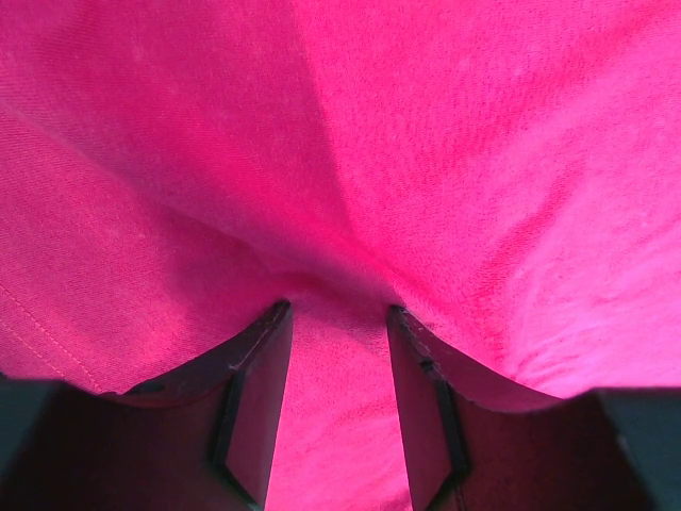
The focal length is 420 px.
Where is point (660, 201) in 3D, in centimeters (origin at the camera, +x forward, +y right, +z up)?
(15.8, 12.2, 2.2)

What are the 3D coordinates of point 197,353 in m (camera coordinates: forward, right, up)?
(0.151, -0.053, -0.034)

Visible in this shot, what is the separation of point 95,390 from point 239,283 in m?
0.068

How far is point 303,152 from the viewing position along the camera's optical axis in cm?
12.0

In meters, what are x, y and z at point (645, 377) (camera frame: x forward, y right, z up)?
(0.223, 0.165, -0.064)

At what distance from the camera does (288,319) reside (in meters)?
0.132

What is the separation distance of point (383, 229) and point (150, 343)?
0.090m

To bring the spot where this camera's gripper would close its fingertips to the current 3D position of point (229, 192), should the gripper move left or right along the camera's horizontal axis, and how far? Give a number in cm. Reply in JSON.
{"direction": "left", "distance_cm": 3.1}

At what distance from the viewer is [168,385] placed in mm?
72

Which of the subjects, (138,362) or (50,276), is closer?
(50,276)

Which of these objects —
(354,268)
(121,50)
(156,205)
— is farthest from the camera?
(354,268)

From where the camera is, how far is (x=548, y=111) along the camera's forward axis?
0.129 m

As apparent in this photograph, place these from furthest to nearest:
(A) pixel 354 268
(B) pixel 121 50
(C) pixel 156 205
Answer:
(A) pixel 354 268 > (C) pixel 156 205 > (B) pixel 121 50

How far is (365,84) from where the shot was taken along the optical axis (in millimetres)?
114

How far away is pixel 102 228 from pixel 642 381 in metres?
0.268

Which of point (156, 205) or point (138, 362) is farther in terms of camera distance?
point (138, 362)

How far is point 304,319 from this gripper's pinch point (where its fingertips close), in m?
0.013

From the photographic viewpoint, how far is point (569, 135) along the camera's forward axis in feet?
0.443

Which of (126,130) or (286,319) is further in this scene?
(286,319)

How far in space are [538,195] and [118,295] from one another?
14.5 cm

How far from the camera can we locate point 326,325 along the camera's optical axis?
6.17 inches

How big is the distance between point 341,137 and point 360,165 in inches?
0.42

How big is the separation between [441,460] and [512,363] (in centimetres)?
14.4

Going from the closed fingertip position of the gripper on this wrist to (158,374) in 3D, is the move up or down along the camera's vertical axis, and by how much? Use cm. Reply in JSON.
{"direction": "down", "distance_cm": 2.3}

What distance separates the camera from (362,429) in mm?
196

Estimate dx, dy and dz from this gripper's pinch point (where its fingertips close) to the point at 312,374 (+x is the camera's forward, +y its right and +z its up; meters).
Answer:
(0.020, -0.010, -0.027)

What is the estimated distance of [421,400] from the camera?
0.082 meters
